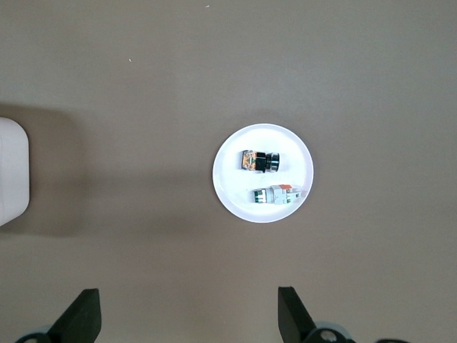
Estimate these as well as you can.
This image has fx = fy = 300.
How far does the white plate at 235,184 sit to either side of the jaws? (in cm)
right: 6.6 cm
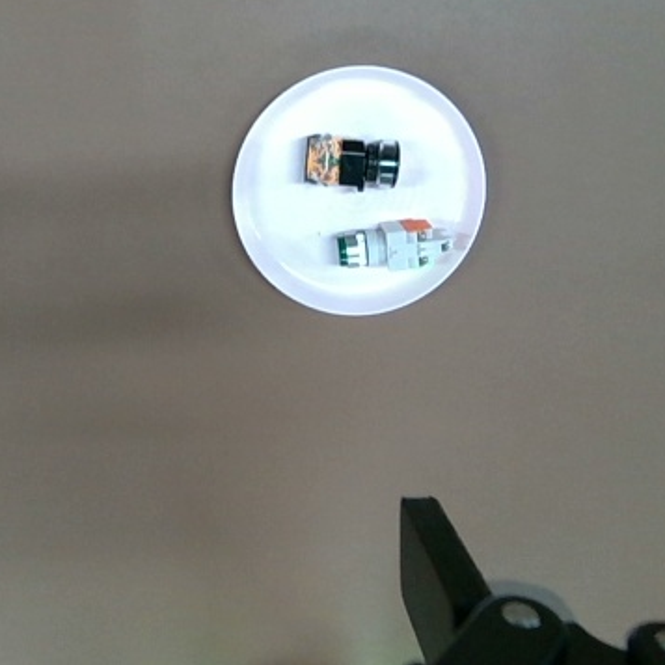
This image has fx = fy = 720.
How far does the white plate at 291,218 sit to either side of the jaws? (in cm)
right: 5.8 cm
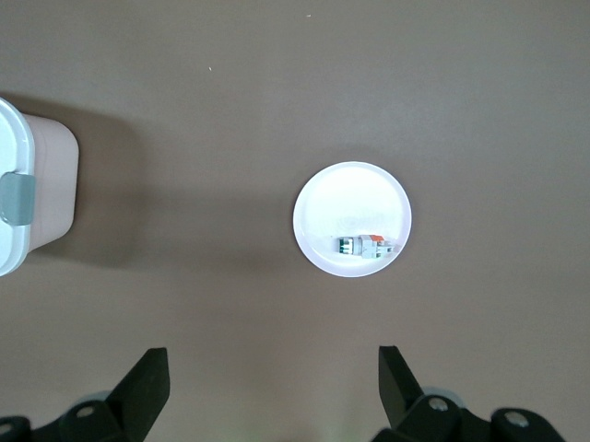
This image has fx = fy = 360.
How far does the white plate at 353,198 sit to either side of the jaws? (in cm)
right: 10.5 cm
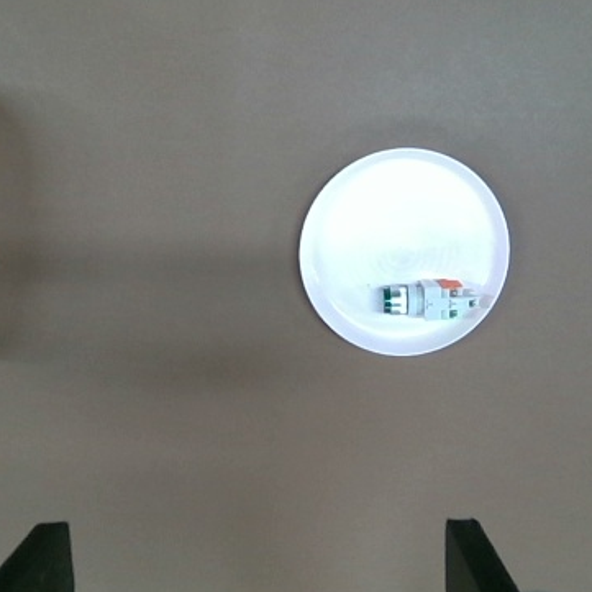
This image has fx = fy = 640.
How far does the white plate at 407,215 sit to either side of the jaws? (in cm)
right: 11.1 cm
